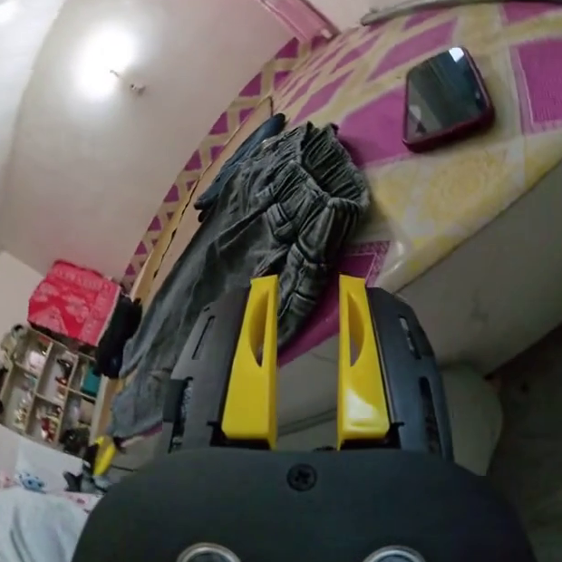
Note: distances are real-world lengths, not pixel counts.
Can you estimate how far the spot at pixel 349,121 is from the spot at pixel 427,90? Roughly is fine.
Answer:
I get 164 mm.
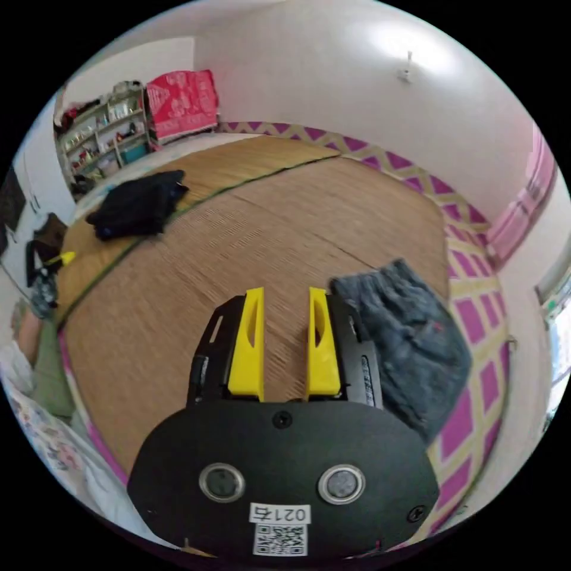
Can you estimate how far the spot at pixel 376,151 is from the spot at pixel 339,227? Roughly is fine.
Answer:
I get 1278 mm.
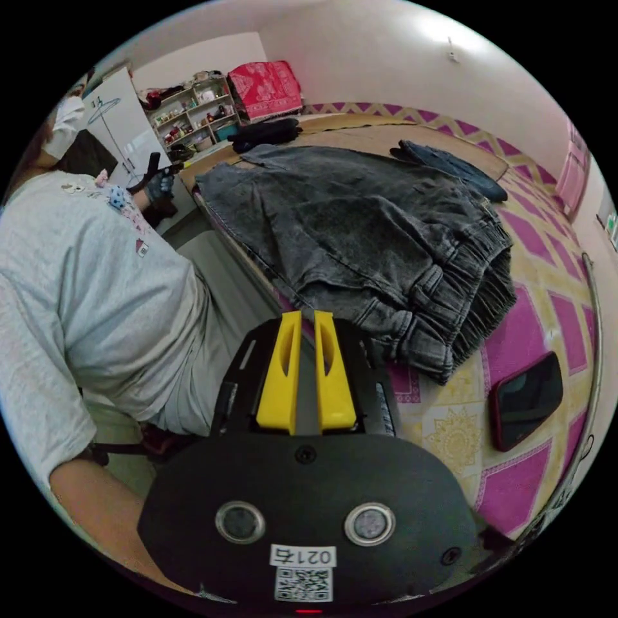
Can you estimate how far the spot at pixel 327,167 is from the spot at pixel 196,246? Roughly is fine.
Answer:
I get 556 mm.
